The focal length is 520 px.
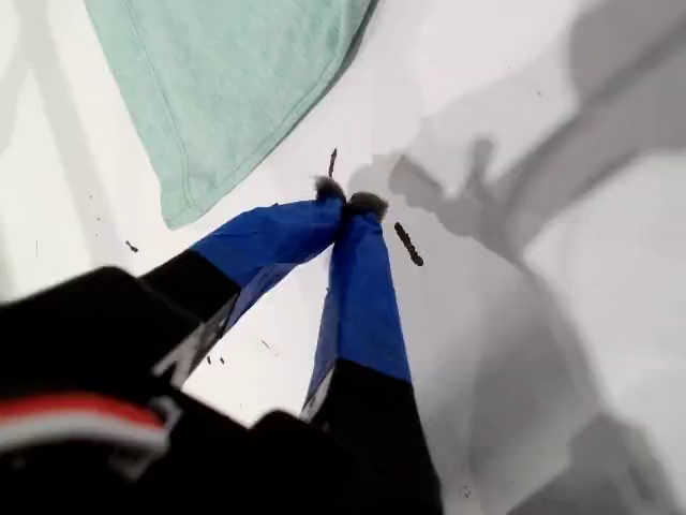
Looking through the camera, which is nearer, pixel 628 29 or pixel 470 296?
pixel 628 29

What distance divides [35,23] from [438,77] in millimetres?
272

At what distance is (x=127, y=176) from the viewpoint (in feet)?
0.931

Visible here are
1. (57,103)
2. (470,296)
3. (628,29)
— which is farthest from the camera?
(57,103)

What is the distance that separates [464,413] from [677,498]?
6.1 cm

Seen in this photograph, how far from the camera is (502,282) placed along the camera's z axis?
0.155 metres

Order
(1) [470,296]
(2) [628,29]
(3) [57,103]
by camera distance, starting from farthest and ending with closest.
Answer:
(3) [57,103]
(1) [470,296]
(2) [628,29]

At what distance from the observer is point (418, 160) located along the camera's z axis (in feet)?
0.525

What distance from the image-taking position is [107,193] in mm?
303

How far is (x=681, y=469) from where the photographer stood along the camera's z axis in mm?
137

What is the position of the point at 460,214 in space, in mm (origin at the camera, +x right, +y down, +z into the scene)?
(36, -13, 157)

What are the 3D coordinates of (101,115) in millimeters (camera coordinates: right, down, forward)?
(-128, -77, 285)

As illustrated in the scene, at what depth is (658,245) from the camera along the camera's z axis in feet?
0.415

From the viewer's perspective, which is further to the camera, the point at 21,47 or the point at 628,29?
the point at 21,47

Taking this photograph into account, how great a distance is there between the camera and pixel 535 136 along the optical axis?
137mm

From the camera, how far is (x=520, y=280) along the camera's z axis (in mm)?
151

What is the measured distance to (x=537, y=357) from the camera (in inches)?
6.07

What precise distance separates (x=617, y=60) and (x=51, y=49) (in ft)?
0.989

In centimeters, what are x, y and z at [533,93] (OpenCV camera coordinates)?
(4.9, -4.2, 13.4)

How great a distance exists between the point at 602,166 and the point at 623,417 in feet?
0.223

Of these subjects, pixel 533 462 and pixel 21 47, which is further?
pixel 21 47

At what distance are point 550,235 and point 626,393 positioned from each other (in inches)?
1.82

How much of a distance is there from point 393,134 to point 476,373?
8.0cm
